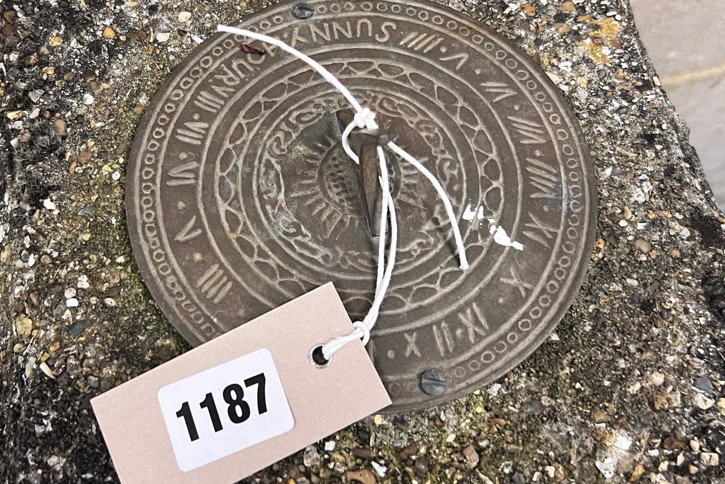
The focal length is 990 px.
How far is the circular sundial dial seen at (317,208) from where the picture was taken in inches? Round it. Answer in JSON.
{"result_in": 12}
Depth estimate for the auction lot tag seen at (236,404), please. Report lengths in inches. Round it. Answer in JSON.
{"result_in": 12}
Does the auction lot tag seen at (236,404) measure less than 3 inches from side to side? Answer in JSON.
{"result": true}
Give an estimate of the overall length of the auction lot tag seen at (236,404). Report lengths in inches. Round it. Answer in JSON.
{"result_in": 3}
